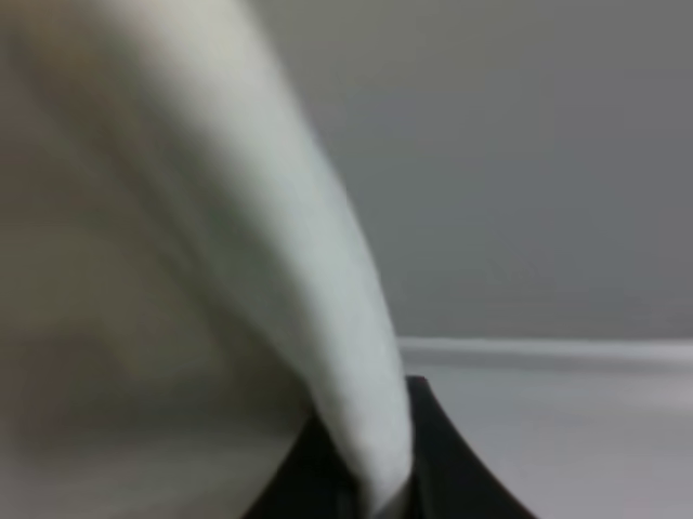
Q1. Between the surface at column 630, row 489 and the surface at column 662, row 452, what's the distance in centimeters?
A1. 1.6 cm

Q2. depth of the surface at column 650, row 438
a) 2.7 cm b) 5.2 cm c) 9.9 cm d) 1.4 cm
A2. c

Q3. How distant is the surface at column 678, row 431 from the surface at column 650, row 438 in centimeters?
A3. 0.5 cm

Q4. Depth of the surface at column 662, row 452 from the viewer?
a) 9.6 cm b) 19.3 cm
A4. a

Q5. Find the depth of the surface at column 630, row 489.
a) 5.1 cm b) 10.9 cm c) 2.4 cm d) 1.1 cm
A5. b

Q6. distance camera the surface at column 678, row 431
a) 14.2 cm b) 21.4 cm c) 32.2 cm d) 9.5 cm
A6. d

